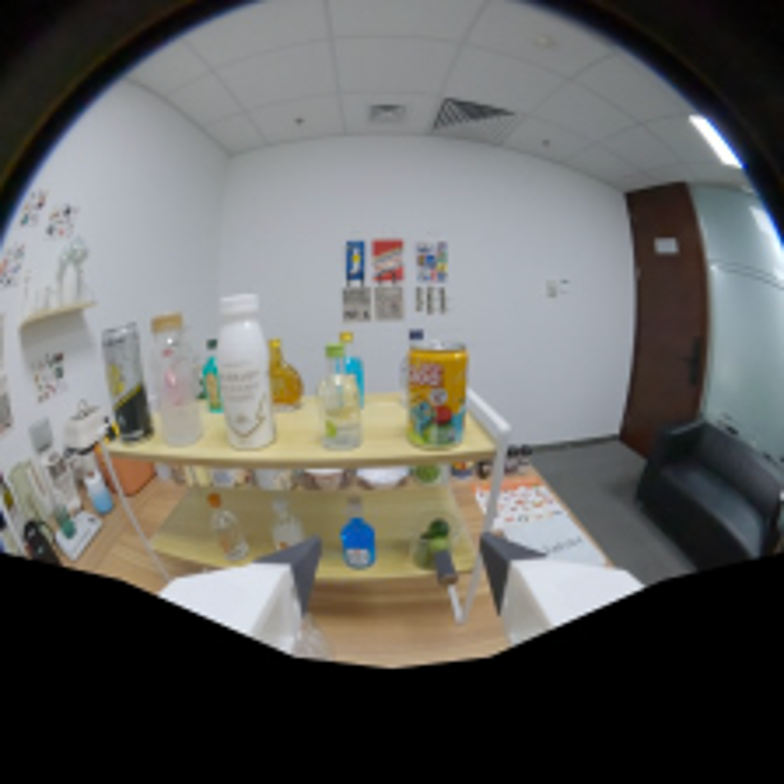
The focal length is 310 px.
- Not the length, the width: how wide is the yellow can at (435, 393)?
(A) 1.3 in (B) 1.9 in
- B
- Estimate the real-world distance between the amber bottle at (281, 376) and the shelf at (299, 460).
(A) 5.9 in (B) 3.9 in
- A
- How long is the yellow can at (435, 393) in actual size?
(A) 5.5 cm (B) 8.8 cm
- B
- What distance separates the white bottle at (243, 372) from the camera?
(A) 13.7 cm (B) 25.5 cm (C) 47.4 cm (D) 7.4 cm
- B
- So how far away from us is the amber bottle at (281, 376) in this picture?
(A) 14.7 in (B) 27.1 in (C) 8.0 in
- A
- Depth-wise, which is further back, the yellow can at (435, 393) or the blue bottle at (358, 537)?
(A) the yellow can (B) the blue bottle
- B
